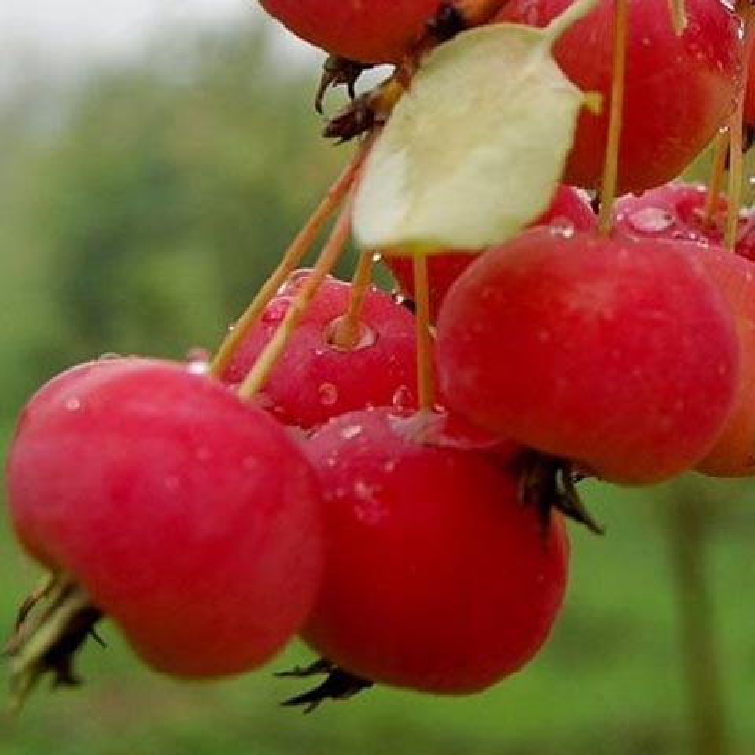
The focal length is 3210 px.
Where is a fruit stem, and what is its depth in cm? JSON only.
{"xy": [288, 258], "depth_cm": 29.2}
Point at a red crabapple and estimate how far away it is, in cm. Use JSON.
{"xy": [169, 510], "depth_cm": 26.5}
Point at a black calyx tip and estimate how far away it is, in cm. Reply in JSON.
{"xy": [49, 636], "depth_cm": 27.5}
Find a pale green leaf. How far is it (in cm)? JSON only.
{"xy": [471, 143], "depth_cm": 27.6}
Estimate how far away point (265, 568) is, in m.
0.268
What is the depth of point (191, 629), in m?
0.267
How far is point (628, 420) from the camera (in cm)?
27.8
